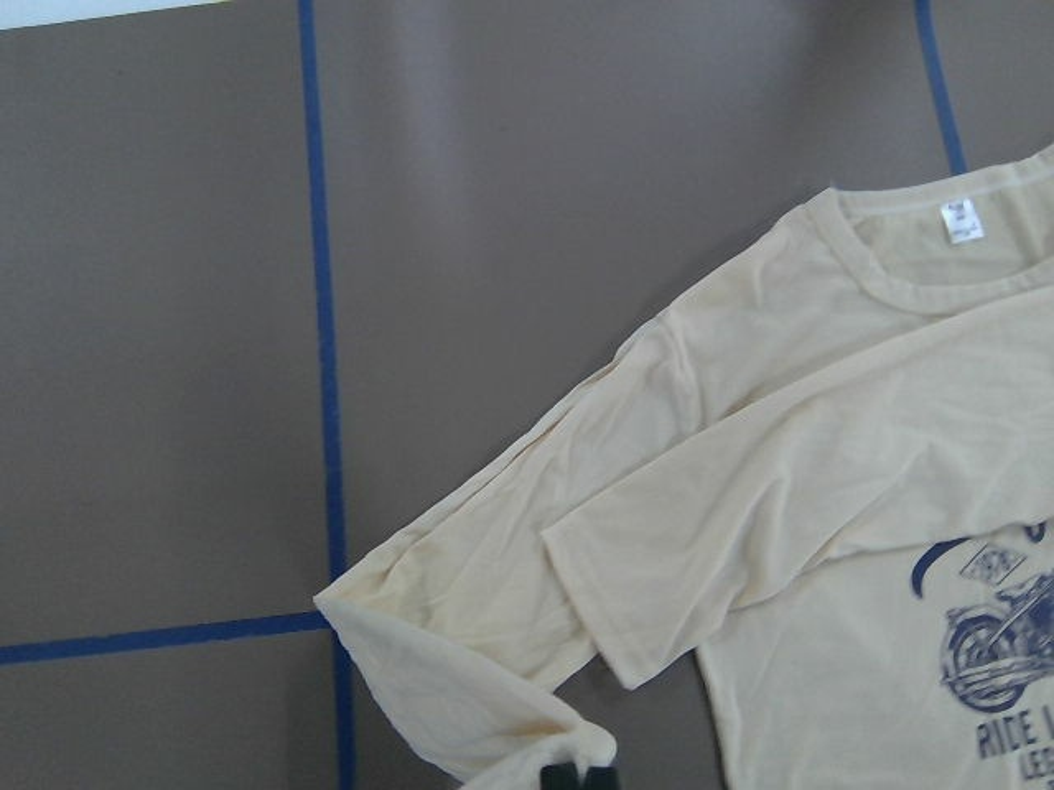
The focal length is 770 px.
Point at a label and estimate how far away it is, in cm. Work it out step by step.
Pixel: (960, 214)
Edge pixels: (955, 202), (968, 239)
Span in the image = √((968 - 955)² + (239 - 202)²) = 39 px
Real span ≈ 2.5 cm
Distance from the camera = focal length · real span / span in the image = 770 · 2.5 / 39 = 49.4 cm
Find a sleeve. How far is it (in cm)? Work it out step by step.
Pixel: (916, 440)
Edge pixels: (785, 388), (853, 554)
Span in the image = √((853 - 785)² + (554 - 388)²) = 179 px
Real span ≈ 10.0 cm
Distance from the camera = focal length · real span / span in the image = 770 · 10.0 / 179 = 43.0 cm
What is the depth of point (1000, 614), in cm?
41.9
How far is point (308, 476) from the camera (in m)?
0.443
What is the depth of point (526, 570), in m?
0.429
